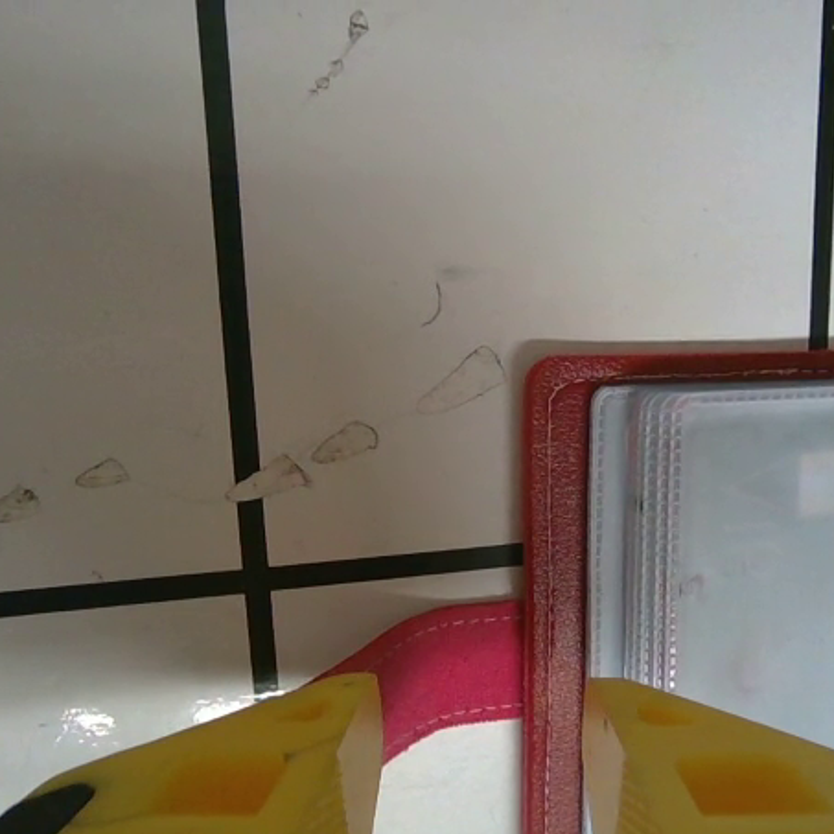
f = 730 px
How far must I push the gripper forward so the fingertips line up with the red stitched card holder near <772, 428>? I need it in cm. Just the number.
4.0
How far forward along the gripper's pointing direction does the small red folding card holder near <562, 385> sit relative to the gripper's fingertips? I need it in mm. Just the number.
42
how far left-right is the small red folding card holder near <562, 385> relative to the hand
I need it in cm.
right by 1.3
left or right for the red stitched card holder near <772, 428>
right
